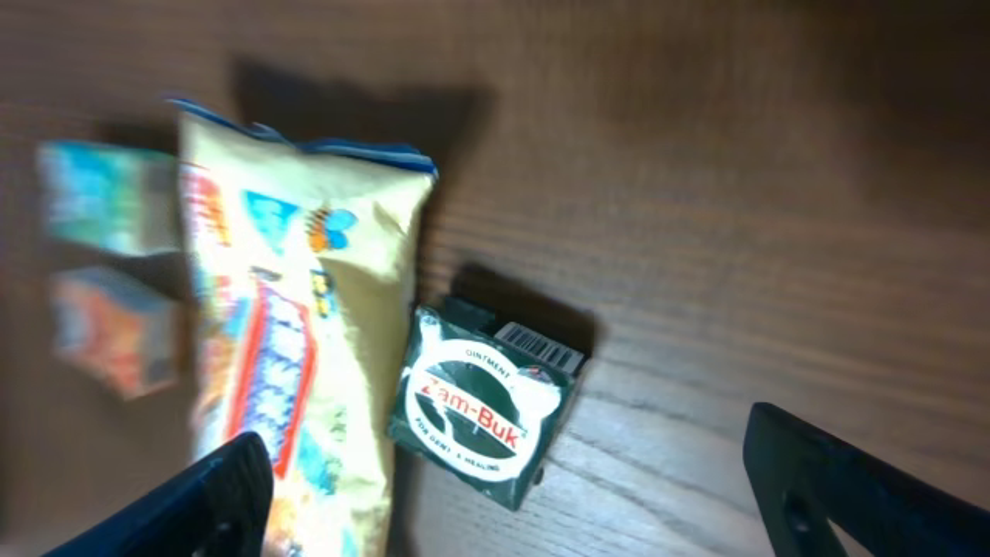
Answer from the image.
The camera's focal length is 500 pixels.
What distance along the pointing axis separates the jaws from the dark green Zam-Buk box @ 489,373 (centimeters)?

7.8 cm.

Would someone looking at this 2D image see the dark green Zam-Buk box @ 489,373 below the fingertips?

No.

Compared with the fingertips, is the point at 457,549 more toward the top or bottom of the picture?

Bottom.

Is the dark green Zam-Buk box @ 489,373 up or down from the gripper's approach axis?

Down.

